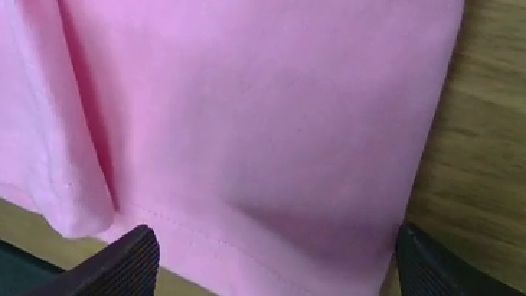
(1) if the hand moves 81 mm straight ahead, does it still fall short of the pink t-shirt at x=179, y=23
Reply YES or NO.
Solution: NO
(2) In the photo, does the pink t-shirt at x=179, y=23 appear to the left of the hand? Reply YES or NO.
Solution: YES
